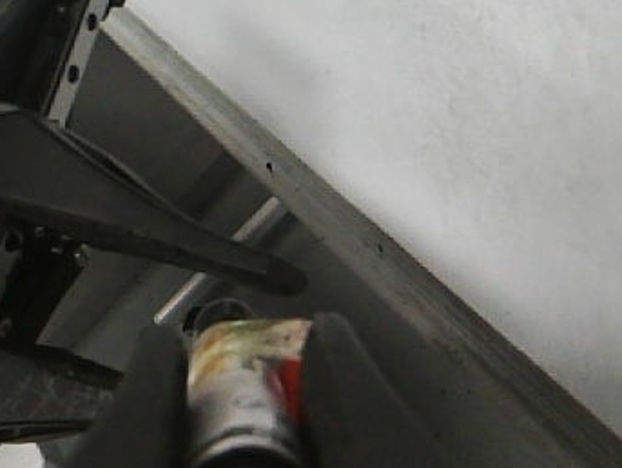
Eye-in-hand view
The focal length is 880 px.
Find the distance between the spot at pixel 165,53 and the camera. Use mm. About 391 millimeters.
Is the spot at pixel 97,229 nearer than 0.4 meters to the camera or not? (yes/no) Yes.
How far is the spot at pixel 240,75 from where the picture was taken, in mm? About 349 millimeters.
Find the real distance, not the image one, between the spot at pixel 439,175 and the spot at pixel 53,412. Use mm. About 140 millimeters.
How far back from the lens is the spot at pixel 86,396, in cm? About 18.4 centimeters.
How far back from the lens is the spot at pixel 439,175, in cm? About 27.4 centimeters.
